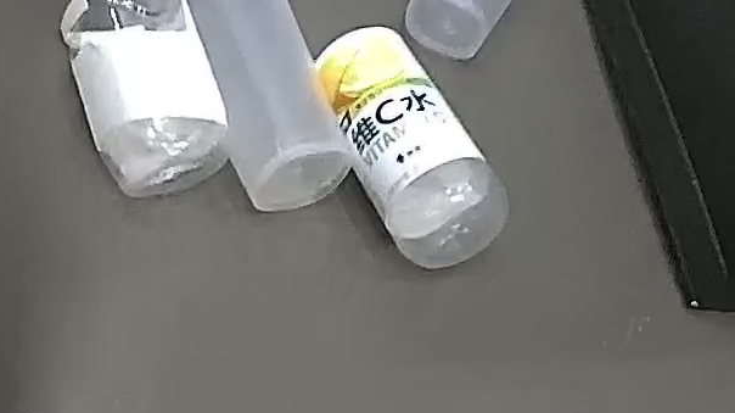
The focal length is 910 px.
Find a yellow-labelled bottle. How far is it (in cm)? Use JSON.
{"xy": [409, 144], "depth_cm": 44.0}
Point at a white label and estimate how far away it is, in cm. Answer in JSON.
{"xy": [141, 95], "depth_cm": 42.5}
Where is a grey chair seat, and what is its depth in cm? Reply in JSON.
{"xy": [439, 381], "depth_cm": 42.0}
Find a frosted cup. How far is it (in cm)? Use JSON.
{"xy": [251, 65], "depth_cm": 46.3}
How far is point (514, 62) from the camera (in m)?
0.56
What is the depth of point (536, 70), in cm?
55.8
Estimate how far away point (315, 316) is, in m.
0.43
